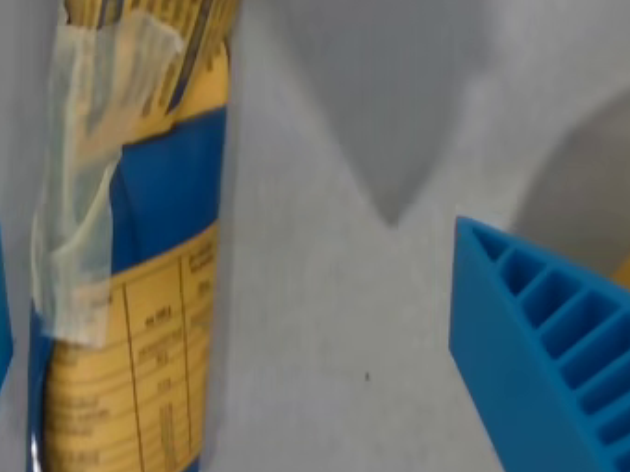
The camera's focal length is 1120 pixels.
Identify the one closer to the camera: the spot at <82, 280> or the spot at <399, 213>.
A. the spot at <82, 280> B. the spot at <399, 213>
A. the spot at <82, 280>

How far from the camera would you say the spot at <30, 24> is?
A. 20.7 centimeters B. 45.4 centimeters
A. 20.7 centimeters

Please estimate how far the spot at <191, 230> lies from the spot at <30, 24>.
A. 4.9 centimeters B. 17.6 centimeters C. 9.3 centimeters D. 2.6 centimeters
A. 4.9 centimeters

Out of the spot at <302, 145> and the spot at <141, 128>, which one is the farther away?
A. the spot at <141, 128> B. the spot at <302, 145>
B. the spot at <302, 145>

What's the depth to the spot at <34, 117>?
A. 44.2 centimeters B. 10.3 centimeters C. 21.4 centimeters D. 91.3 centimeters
C. 21.4 centimeters

